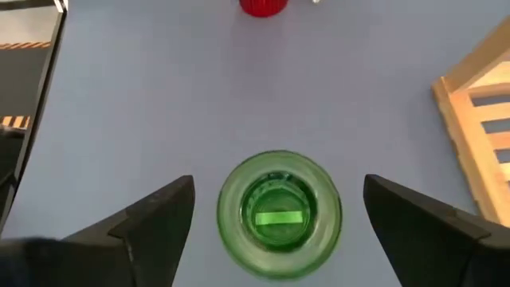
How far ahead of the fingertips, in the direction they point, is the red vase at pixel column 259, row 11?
~22.9 centimeters

